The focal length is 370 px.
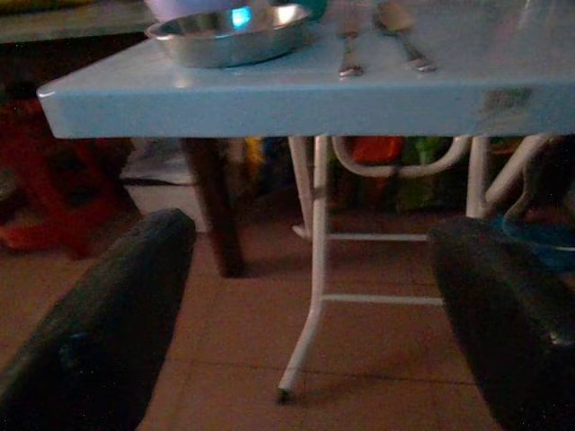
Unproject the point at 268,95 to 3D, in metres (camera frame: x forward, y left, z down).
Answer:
(0.287, 0.015, -0.090)

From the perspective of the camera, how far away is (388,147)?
1059 mm

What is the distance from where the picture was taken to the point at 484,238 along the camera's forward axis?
8.2cm

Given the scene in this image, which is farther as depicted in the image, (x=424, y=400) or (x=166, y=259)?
(x=424, y=400)

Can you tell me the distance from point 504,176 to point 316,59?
1.769 ft

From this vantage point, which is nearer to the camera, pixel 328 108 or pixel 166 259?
pixel 166 259

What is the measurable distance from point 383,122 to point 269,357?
2.439ft

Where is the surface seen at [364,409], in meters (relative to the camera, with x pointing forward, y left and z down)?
(0.776, -0.166, 0.428)

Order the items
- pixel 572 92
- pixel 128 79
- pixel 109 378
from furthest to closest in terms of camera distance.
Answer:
pixel 128 79 > pixel 572 92 > pixel 109 378

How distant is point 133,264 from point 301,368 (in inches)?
33.86

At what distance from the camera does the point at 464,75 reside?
0.895 ft

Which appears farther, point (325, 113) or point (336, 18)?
point (336, 18)

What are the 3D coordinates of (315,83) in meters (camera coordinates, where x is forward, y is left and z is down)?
(0.276, -0.022, -0.096)

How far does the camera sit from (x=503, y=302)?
0.068 m

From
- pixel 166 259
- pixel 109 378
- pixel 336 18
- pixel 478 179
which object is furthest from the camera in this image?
pixel 478 179

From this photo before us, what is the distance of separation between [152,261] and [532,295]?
7.2 cm

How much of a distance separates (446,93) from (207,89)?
18.3cm

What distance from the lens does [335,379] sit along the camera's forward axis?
0.826m

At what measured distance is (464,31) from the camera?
0.367 metres

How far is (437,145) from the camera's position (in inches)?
39.92

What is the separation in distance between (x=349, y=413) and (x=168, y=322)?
818 mm

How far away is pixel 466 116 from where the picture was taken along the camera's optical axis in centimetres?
27.1

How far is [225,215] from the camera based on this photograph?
38.14 inches
